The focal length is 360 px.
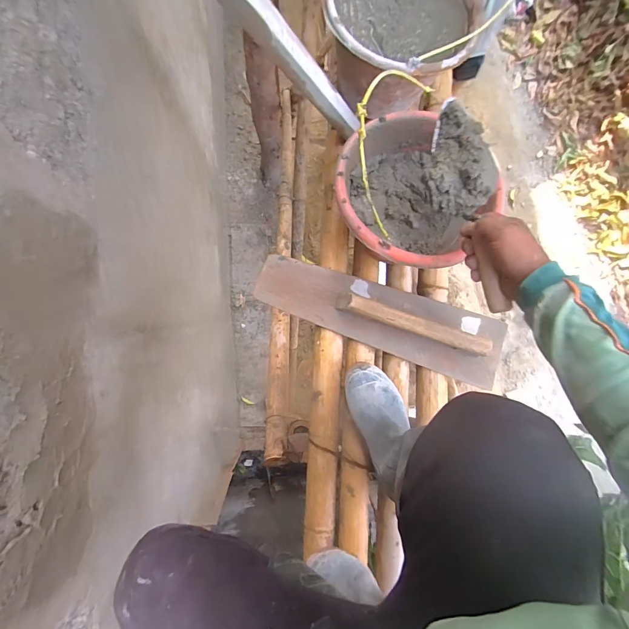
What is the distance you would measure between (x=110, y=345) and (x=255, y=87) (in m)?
1.892

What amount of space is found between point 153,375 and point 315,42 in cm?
129.1

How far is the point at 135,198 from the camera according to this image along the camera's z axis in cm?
112.5

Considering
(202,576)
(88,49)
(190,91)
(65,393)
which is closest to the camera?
(202,576)

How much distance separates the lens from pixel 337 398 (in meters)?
0.756

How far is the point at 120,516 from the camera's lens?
92.0 centimetres

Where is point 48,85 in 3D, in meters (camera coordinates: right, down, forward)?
(-0.524, -0.453, 0.704)

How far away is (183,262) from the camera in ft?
5.406

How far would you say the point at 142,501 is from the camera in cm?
105.3

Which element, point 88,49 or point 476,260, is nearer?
point 476,260

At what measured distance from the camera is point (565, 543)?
0.278 meters

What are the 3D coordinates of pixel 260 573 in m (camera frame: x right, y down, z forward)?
(-0.071, 0.337, 0.464)

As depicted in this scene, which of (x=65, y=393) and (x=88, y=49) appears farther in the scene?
(x=88, y=49)

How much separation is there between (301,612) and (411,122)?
765 mm

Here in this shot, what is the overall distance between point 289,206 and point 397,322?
970 millimetres

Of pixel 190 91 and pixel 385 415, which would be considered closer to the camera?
pixel 385 415

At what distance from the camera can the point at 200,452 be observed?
5.516 feet

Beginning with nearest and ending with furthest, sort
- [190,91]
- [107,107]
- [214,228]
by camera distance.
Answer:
1. [107,107]
2. [190,91]
3. [214,228]

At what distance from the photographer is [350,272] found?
0.816 meters

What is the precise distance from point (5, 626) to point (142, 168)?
3.836ft

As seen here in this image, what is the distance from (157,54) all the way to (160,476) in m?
1.576

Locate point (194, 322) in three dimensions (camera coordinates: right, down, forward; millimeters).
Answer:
(-570, 39, 1689)

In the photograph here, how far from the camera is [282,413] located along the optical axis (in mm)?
884
